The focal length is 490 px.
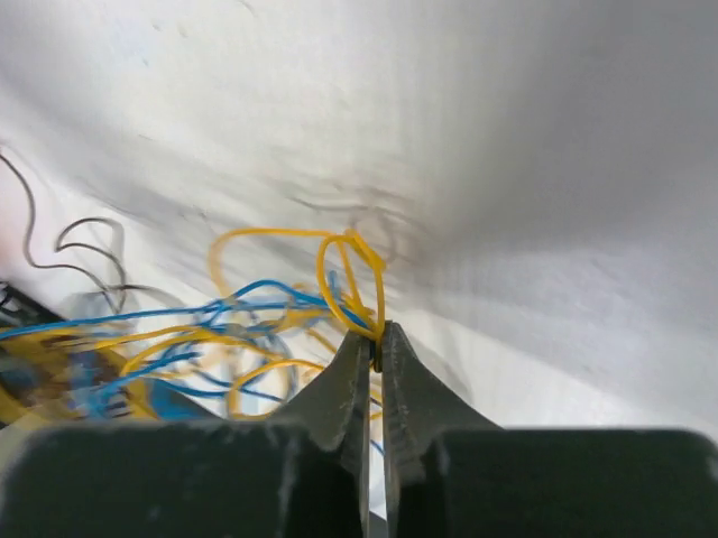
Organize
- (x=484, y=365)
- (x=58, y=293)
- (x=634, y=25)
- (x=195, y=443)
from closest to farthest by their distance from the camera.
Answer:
(x=195, y=443), (x=634, y=25), (x=484, y=365), (x=58, y=293)

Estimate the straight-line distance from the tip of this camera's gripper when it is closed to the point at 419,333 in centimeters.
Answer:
3.1

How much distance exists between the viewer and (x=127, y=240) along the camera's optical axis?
279 millimetres

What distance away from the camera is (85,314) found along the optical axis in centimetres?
45.0

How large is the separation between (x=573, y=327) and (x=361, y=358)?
0.206 ft

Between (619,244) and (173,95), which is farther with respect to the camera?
(173,95)

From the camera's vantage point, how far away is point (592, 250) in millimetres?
114

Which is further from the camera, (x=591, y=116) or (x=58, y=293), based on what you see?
(x=58, y=293)

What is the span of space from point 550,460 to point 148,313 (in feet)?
1.108

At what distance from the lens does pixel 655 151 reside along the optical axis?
3.64 inches

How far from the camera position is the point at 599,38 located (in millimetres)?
86

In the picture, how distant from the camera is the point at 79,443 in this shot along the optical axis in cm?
3.3

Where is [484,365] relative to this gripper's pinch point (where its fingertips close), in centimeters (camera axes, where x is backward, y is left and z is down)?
(-1.6, -3.7, 1.4)

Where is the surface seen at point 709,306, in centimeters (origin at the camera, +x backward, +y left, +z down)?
(-10.5, -7.9, 0.9)

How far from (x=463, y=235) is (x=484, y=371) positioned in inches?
2.26

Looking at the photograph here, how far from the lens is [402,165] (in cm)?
13.1

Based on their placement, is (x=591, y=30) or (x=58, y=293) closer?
(x=591, y=30)

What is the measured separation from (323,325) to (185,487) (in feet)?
0.571

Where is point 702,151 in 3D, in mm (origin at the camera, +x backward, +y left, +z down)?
(-88, -65, -22)

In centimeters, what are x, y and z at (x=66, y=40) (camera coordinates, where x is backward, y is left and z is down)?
(-18.8, 11.0, -8.6)

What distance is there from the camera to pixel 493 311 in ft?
0.478

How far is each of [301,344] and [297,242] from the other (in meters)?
0.060

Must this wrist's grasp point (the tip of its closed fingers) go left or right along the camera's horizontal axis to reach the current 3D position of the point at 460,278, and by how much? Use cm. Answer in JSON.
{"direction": "right", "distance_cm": 2.5}

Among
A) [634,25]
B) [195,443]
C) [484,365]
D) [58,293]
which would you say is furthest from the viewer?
[58,293]

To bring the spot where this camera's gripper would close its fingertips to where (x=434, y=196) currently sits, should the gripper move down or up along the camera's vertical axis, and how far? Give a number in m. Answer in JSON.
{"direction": "up", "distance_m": 0.039}

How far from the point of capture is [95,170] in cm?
24.5
